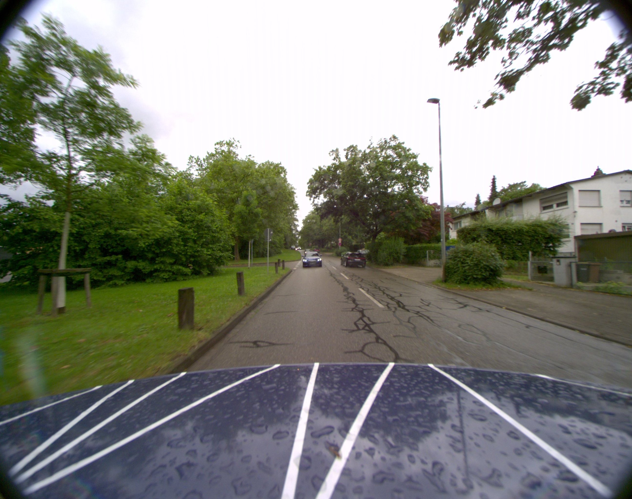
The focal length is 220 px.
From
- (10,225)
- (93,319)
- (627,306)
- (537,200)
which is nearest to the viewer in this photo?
(93,319)

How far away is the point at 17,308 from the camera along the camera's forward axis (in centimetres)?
654

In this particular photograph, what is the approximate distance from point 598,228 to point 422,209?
1259 centimetres

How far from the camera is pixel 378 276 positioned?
14.5m

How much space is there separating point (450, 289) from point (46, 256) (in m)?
17.4

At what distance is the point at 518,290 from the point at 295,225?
239 ft

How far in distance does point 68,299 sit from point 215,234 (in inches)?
349

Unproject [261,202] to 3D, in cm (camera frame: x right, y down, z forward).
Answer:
(-817, -733, 3276)

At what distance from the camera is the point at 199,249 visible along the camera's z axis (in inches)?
493

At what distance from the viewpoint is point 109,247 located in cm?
1155

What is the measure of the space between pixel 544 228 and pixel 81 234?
2434 cm

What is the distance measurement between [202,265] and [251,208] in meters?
7.28

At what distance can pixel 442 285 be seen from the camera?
1021 cm

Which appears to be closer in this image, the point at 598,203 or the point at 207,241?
the point at 207,241

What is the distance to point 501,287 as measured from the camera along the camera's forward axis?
356 inches

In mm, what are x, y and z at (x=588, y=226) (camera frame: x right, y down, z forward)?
(20604, -1958, 16871)

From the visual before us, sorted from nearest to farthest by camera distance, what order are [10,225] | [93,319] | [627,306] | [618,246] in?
[93,319] < [627,306] < [10,225] < [618,246]

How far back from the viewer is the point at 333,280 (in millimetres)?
12107

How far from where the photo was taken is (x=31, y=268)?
10.2 m

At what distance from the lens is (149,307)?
6461 millimetres

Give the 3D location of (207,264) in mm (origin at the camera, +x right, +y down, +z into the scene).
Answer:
(-6692, 752, 13473)

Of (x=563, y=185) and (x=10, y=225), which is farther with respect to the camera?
(x=563, y=185)

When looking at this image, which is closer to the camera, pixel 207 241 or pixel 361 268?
pixel 207 241
